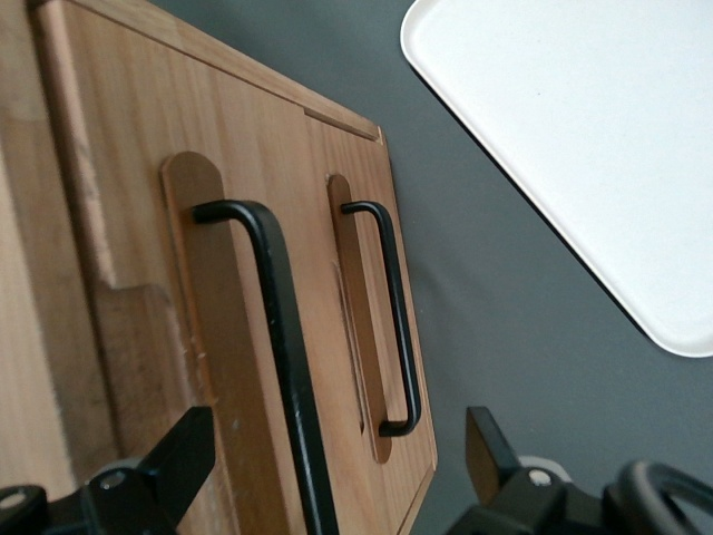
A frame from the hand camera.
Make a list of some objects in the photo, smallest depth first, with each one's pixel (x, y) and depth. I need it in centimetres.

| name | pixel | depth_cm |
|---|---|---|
| wooden cabinet | [152, 115] | 16.6 |
| white tray | [601, 112] | 34.1 |

